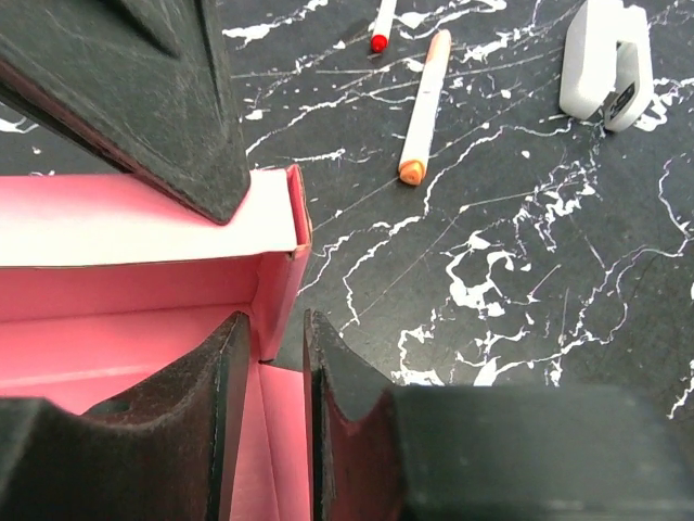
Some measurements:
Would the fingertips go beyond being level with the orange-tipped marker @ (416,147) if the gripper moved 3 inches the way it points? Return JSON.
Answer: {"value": false}
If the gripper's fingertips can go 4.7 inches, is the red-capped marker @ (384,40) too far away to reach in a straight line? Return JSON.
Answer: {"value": true}
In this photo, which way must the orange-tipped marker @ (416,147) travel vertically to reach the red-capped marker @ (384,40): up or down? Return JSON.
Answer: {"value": "up"}
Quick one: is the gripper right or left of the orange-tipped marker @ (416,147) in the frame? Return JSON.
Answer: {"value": "left"}
